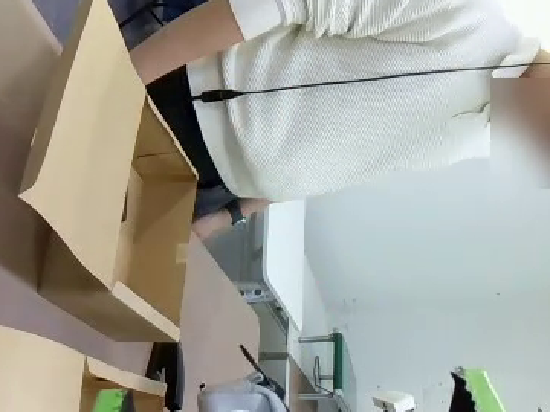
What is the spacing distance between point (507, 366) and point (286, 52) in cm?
335.0

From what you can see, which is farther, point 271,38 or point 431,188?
point 431,188

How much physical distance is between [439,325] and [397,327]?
0.987 ft

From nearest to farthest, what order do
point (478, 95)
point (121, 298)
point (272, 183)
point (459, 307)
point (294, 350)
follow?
point (121, 298) → point (478, 95) → point (272, 183) → point (294, 350) → point (459, 307)

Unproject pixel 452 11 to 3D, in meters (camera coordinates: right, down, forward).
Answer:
(0.279, -0.311, 0.811)

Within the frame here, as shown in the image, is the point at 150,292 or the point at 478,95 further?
the point at 478,95

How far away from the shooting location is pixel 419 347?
3.751 meters

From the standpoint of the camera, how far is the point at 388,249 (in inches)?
137.39

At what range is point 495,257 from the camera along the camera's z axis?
3454 millimetres

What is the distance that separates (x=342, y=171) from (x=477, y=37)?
13.04 inches

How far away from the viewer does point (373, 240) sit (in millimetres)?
3431

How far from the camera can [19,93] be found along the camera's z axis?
513 millimetres

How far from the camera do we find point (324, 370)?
2469 mm

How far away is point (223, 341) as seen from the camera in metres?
1.085

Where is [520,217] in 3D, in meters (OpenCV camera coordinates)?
(1.487, 0.050, 3.146)

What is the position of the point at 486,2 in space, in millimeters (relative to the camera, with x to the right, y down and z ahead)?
(341, -336, 817)

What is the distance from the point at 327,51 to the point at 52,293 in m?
0.576

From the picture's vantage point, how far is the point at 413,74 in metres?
0.855

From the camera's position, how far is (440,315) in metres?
3.825

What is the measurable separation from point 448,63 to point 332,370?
1.775 metres

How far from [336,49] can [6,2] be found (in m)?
0.529

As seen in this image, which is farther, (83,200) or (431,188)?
(431,188)

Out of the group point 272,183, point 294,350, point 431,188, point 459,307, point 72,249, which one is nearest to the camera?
point 72,249
